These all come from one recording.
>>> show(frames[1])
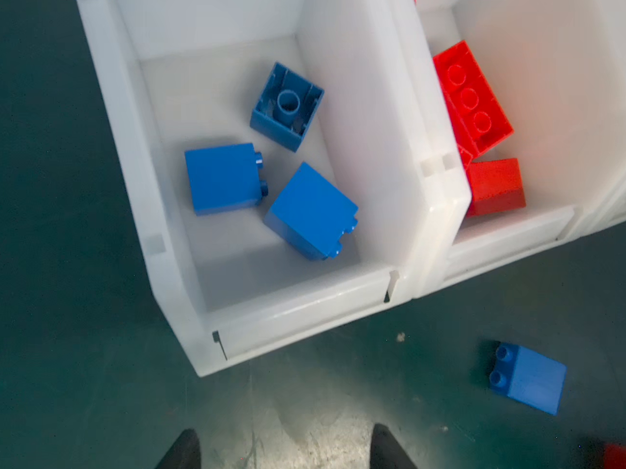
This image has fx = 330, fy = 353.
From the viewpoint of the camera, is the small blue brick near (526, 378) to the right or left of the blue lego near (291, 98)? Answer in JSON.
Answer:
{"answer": "right"}
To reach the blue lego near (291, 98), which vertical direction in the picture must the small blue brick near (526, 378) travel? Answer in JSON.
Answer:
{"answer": "up"}
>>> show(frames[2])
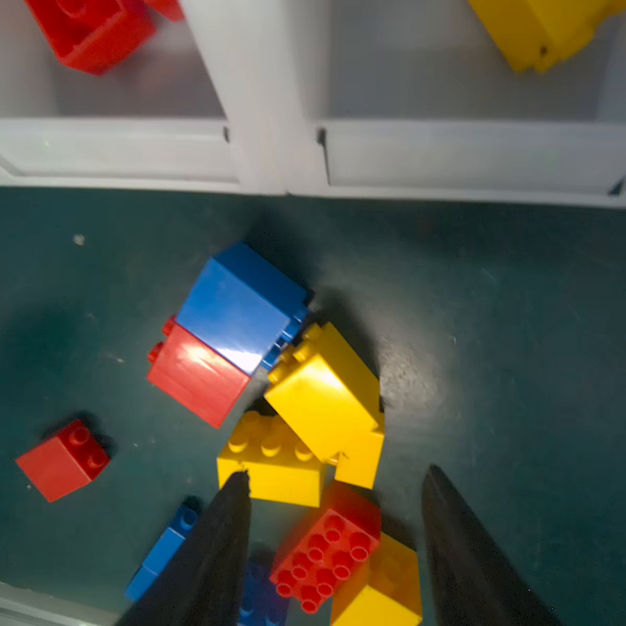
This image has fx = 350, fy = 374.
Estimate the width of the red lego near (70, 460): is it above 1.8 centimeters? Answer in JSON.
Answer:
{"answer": true}
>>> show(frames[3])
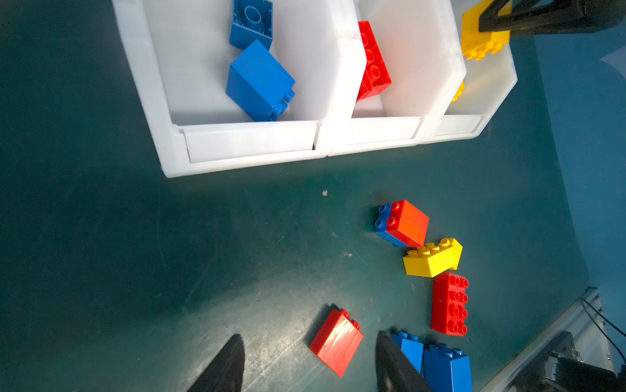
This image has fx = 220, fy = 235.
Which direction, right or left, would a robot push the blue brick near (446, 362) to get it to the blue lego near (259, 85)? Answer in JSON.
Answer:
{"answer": "left"}
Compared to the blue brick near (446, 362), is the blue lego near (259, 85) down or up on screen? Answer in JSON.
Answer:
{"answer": "up"}
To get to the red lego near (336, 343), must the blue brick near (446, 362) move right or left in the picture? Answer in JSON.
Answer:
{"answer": "left"}
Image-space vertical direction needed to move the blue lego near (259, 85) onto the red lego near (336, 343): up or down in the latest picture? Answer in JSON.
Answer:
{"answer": "down"}
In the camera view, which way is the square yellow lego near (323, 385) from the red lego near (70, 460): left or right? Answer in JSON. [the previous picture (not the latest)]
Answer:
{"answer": "right"}
